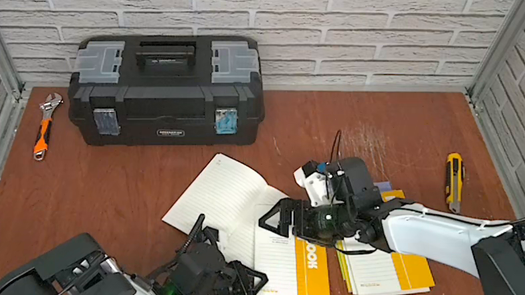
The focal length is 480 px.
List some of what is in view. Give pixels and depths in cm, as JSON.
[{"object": "black plastic toolbox", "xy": [124, 89], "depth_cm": 98.0}, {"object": "orange handled adjustable wrench", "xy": [42, 139], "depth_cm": 110.9}]
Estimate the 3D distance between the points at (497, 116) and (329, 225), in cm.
66.1
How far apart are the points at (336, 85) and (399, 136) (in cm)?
21.9
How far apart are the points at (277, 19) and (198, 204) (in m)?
0.463
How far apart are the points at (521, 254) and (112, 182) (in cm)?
77.3
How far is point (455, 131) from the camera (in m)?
1.155
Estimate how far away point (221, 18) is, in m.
1.118
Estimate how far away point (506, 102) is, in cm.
115.5
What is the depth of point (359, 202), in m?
0.758
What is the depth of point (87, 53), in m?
1.049
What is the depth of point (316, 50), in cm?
118.5
